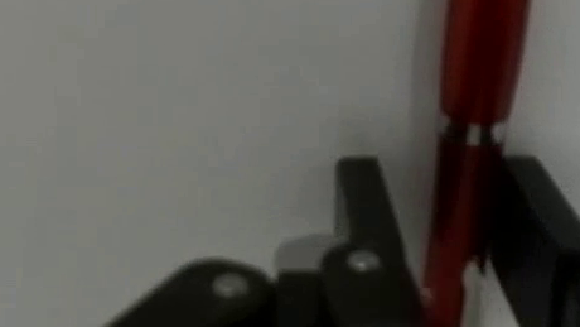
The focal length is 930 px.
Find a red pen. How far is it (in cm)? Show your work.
Pixel: (489, 3)
Edge pixels: (442, 52), (521, 62)
Size in pixels = sqrt((521 - 442)^2 + (62 - 52)^2) = 80 px
Physical size ≈ 1.3 cm
Distance = focal length * physical size / size in pixels = 930 * 1.3 / 80 = 15.1 cm
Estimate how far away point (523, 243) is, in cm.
14.7
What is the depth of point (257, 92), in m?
0.17
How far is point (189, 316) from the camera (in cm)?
11.3
